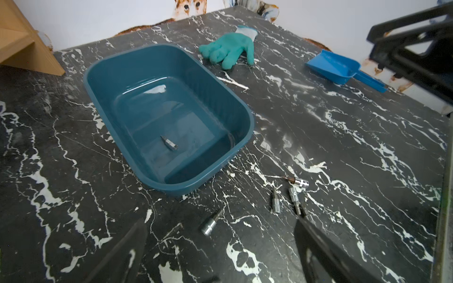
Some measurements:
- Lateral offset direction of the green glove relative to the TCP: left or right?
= right
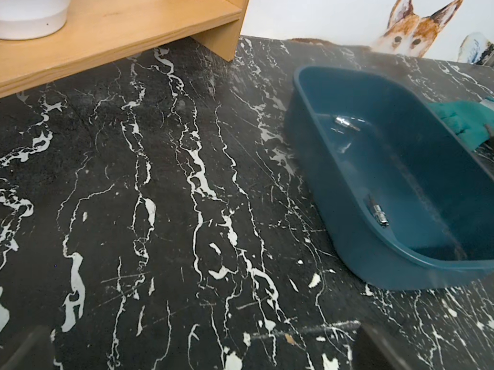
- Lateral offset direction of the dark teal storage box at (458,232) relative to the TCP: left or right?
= right
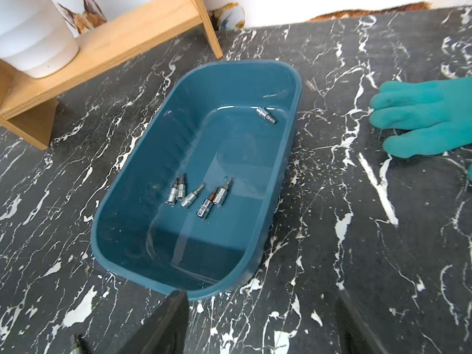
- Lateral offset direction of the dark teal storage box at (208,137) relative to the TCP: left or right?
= left
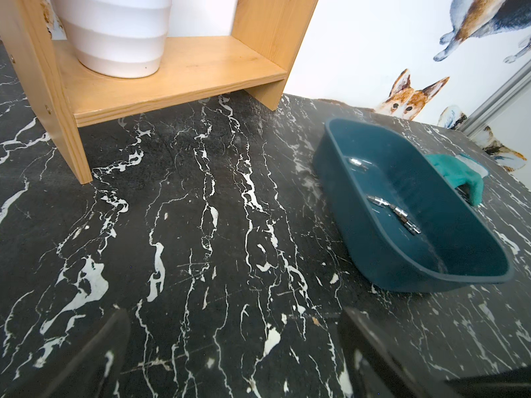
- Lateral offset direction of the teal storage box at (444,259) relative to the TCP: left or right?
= right
